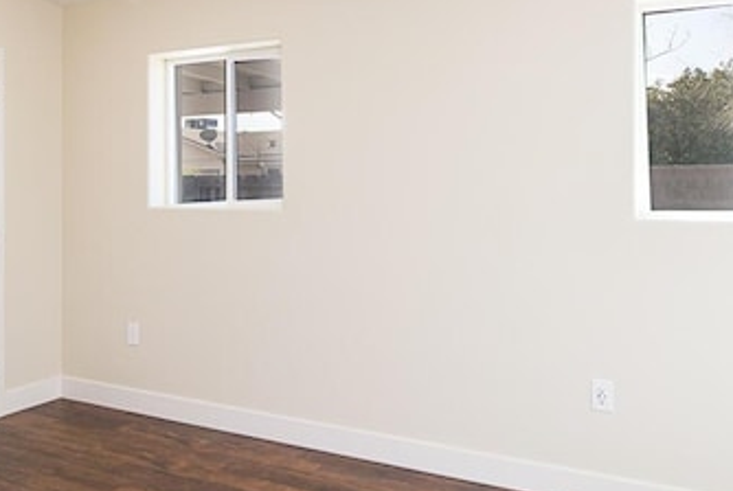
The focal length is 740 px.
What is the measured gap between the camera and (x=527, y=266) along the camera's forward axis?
11.3ft

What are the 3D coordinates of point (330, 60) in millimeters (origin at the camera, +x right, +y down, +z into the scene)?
(-193, -947, 3761)

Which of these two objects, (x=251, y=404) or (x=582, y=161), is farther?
(x=251, y=404)

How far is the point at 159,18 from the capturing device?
4.19 meters

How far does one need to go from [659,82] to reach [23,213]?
11.5ft

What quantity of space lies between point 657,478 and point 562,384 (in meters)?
0.49

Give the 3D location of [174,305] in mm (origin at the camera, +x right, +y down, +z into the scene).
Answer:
(-1129, 353, 4262)

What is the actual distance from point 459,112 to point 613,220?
80cm

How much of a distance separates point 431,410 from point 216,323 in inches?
50.5

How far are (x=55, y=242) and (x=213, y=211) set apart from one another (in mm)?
1232

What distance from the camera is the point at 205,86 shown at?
14.2 feet

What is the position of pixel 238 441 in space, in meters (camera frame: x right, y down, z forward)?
(-0.70, 1.04, 3.98)

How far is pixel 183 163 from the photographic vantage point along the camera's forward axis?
4.44 metres

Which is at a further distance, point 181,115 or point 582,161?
point 181,115

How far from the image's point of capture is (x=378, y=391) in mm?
3764

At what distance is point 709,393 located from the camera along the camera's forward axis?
3.20 m

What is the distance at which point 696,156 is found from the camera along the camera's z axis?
3305mm

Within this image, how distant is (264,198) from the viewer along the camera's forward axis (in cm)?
412

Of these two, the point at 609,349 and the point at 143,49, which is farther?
the point at 143,49

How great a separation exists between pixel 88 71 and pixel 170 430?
88.9 inches

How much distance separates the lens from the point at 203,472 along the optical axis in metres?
3.53
